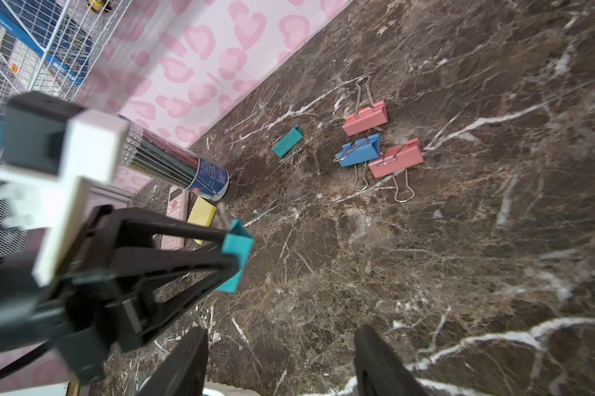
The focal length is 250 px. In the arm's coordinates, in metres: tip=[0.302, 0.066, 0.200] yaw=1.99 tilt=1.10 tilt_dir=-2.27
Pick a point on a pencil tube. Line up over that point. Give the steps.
Pencil tube: at (174, 160)
Going straight down, the gripper lands at: (417, 337)
Gap right in the image ≈ -0.287 m
Gap up in the image ≈ 0.243 m
Image right, in the arm's axes = (cos(yaw), sin(yaw)) = (cos(1.99), sin(1.99)) = (-0.407, 0.913)
Image up, in the arm's axes = (-sin(yaw), cos(yaw)) = (-0.913, -0.407)
Move = gap right × image right + gap up × image up = -0.287 × (-0.407, 0.913) + 0.243 × (-0.913, -0.407) = (-0.105, -0.361) m
New position = tip + move = (0.302, 0.066) + (-0.105, -0.361) = (0.197, -0.295) m
Distance to move = √((-0.105)² + (-0.361)²) = 0.376 m
Already lined up (within 0.02 m)? 0.376 ≥ 0.02, so no
